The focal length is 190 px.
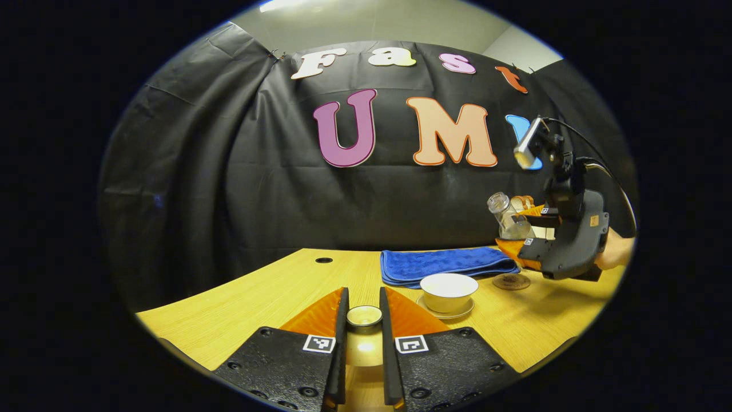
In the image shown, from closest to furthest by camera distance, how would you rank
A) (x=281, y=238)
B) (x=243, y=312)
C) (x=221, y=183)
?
(x=243, y=312) < (x=221, y=183) < (x=281, y=238)

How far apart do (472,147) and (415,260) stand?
0.486m

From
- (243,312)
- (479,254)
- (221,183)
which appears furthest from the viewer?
(221,183)

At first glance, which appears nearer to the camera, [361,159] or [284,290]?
[284,290]

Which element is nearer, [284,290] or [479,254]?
[284,290]

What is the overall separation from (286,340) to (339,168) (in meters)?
0.623

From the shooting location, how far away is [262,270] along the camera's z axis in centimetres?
39.6

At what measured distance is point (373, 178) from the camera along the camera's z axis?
613 millimetres

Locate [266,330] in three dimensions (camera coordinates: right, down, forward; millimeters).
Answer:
(-52, 72, 66)

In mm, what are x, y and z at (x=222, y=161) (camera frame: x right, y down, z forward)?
(-501, -195, 478)

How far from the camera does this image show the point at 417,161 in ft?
1.879

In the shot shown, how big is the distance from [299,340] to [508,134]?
88.7cm

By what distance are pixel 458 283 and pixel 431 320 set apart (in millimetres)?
173

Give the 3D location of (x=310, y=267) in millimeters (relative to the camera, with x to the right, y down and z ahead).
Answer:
(-146, 177, 459)

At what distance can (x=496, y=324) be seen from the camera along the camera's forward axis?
15.0 centimetres

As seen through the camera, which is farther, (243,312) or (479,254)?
(479,254)

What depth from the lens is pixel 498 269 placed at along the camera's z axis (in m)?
0.306

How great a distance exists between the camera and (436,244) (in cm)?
61.9

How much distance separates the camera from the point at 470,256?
0.396 metres

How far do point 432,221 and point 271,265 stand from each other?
0.539 m

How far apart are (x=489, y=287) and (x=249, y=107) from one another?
103.0cm

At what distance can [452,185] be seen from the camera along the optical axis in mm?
572

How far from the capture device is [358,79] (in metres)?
0.590
